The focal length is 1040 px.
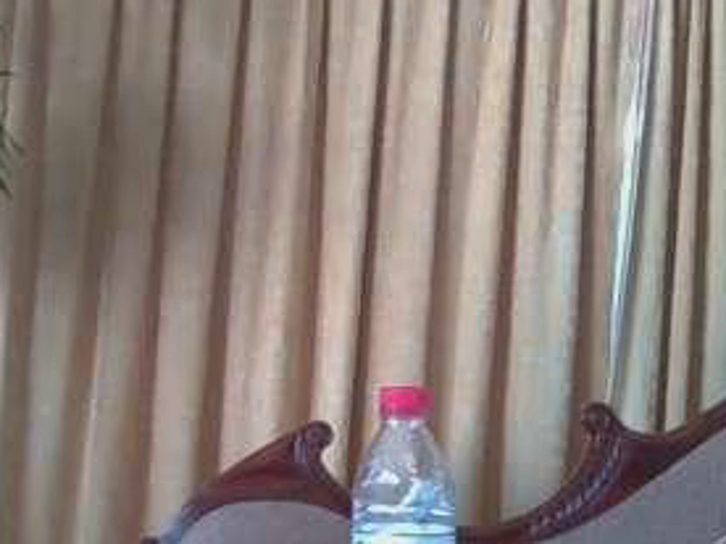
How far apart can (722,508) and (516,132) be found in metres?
1.108

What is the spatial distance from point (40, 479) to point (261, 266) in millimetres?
785

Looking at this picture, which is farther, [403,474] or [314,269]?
[314,269]

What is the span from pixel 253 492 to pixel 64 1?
1419mm

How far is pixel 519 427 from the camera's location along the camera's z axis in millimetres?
2577

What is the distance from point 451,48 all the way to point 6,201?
1.200 meters

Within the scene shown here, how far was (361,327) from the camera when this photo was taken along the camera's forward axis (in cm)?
263.3

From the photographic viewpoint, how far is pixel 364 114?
264.9 cm

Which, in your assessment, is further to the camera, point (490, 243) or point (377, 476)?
point (490, 243)

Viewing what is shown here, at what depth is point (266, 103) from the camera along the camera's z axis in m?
2.671

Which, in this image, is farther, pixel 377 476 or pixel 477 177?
pixel 477 177

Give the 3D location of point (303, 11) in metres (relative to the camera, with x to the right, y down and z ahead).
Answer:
(-0.152, -0.657, 2.681)

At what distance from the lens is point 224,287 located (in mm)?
2654

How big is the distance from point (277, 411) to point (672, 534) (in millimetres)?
1016

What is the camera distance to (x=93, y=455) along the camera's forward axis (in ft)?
8.518

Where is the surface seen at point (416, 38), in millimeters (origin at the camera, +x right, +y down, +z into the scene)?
(134, -587, 2677)

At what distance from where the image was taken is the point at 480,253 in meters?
2.611

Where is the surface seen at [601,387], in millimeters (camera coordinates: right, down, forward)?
(592, 291, 2599)

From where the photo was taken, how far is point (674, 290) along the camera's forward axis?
8.669 ft

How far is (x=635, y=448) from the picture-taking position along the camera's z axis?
6.806ft

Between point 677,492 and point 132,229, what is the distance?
1.449 metres
